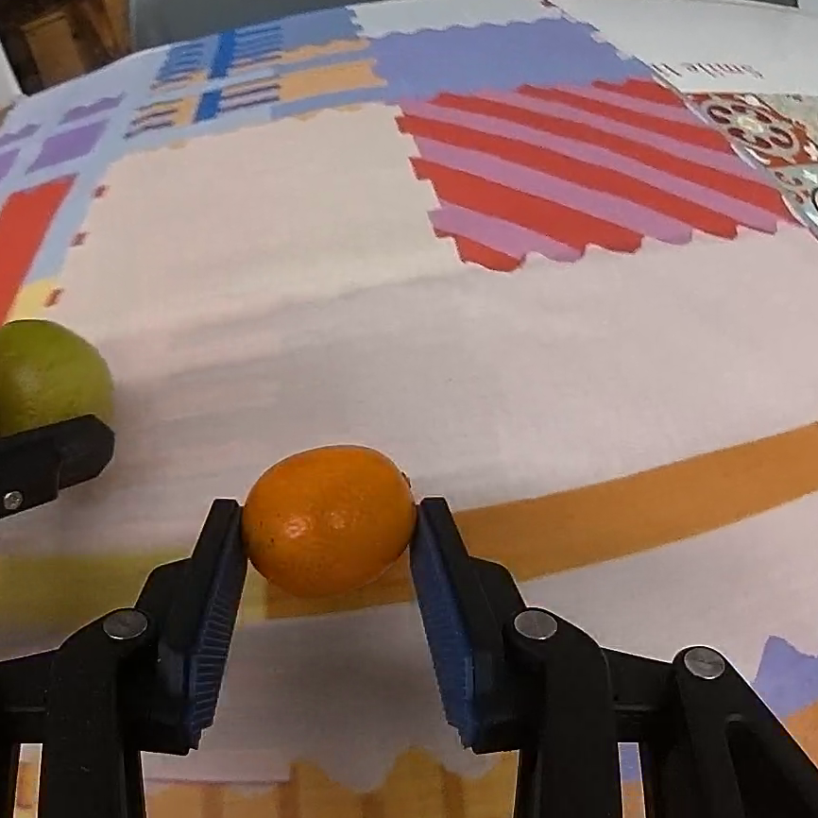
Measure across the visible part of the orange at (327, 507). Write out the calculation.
True size ≈ 3.0 cm
Endpoints: (317, 447), (343, 594)
Size in pixels = √((343 - 317)² + (594 - 447)²) = 149 px
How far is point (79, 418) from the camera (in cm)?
15.0
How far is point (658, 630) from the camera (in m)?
0.13
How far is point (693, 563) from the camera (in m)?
0.14
